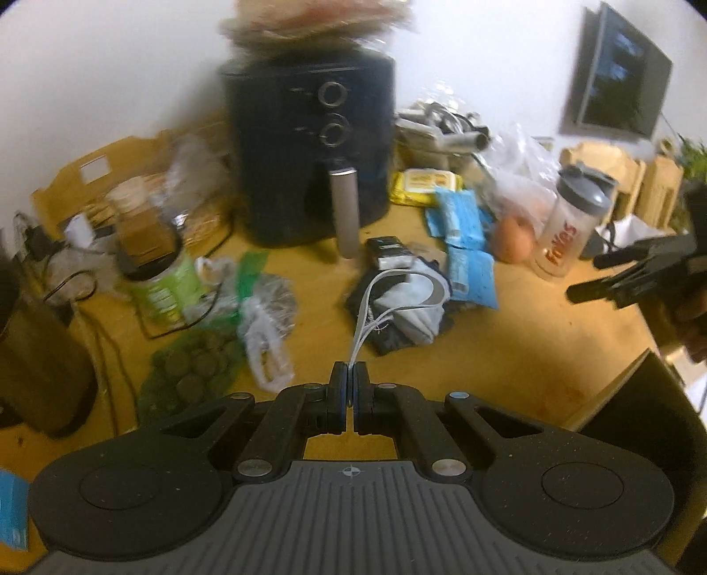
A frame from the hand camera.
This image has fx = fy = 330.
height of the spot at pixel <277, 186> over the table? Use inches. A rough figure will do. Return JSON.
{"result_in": 4}
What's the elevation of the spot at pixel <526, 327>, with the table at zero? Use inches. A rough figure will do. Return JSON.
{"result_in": 0}
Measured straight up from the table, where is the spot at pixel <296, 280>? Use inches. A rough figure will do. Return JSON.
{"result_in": 0}
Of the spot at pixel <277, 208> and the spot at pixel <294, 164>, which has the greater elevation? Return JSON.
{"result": "spot at pixel <294, 164>"}
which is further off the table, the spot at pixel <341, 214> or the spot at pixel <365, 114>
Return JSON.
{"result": "spot at pixel <365, 114>"}
